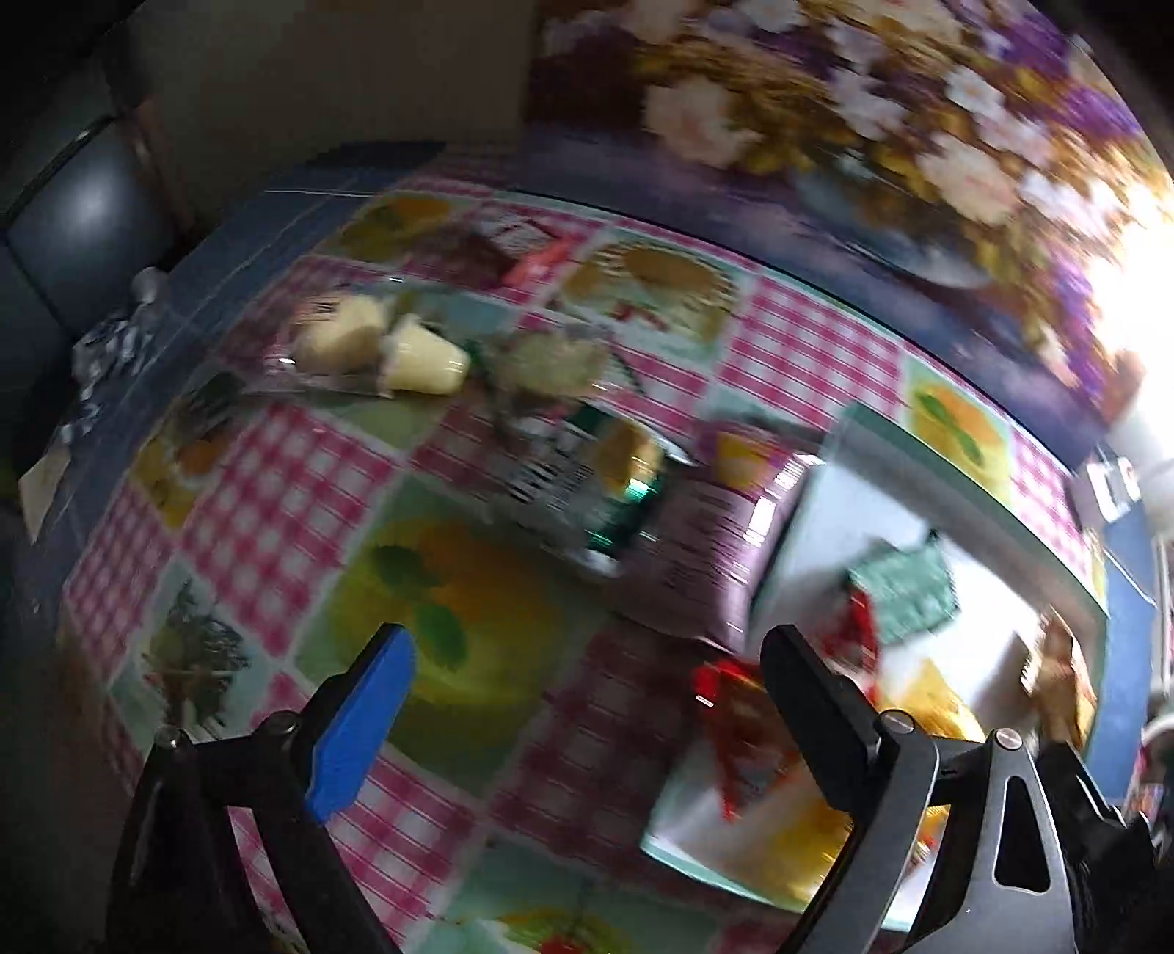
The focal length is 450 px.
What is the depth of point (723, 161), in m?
0.245
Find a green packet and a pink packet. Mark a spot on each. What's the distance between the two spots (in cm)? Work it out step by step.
Green packet: at (910, 594), depth ≈ 16.1 cm
Pink packet: at (690, 574), depth ≈ 16.0 cm
Difference in the image plane ≈ 10.9 cm
Depth difference = 16.1 - 16.0 = 0.1 cm
Straight-line distance = √(difference in the image plane² + depth difference²) = √(10.9² + 0.1²) = 10.9 cm
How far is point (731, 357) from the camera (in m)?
0.247
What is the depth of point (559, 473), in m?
0.185
